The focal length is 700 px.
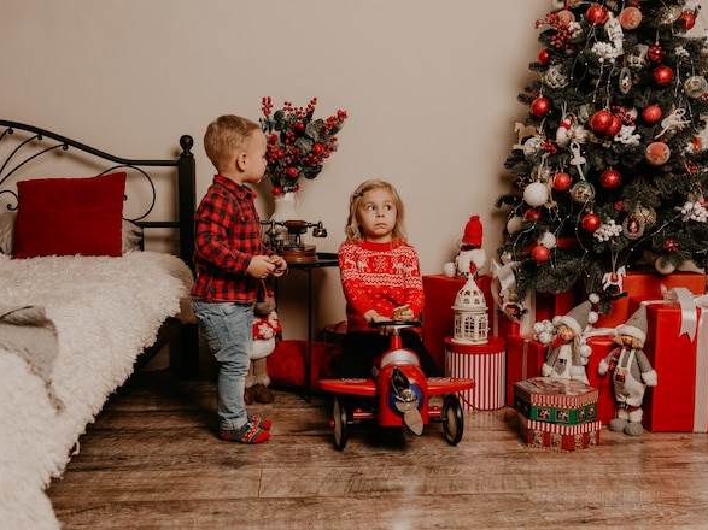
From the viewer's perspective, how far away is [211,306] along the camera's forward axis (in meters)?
2.24

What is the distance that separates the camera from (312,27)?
3.18 metres

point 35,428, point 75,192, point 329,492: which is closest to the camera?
point 35,428

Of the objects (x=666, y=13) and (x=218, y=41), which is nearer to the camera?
(x=666, y=13)

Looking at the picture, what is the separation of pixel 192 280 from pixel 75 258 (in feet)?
1.49

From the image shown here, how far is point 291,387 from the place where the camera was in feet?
9.55

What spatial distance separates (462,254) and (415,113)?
760 mm

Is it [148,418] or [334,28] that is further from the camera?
[334,28]

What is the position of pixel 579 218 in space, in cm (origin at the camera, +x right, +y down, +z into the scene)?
(84, -17, 259)

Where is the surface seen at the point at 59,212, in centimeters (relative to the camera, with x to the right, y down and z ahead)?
(-120, -21, 284)

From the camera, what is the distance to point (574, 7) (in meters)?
2.70

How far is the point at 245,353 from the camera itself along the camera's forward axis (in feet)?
7.54

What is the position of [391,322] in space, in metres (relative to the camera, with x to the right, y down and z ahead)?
(0.11, 0.18, 2.14)

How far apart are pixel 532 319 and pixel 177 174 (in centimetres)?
168

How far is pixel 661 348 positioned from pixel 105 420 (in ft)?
6.47

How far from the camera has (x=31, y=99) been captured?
10.4 feet

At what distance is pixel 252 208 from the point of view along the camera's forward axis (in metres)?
2.34

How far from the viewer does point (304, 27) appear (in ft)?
10.4

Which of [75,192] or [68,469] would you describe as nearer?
[68,469]

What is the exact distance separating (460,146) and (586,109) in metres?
0.79

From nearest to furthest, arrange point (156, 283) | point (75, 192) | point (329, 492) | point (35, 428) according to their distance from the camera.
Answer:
point (35, 428) < point (329, 492) < point (156, 283) < point (75, 192)

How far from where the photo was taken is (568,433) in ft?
7.27

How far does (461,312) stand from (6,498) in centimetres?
186
